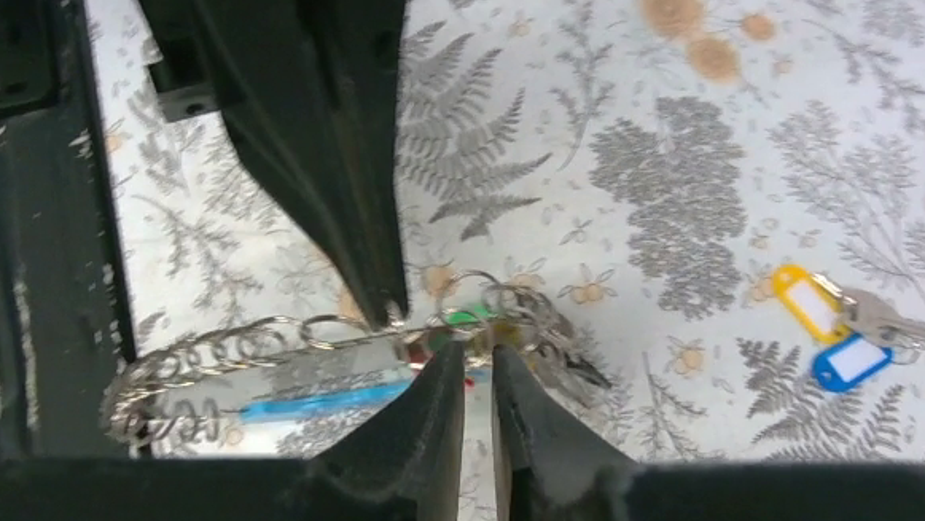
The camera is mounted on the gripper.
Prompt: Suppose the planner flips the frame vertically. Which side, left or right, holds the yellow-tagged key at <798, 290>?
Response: Right

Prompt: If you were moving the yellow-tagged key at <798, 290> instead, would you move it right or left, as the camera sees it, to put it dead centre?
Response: Left

